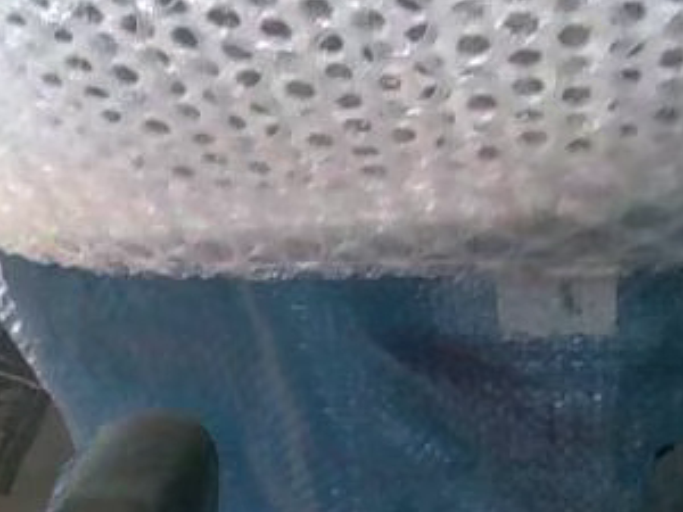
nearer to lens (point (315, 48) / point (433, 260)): point (315, 48)
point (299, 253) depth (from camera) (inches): 7.2
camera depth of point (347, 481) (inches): 9.1
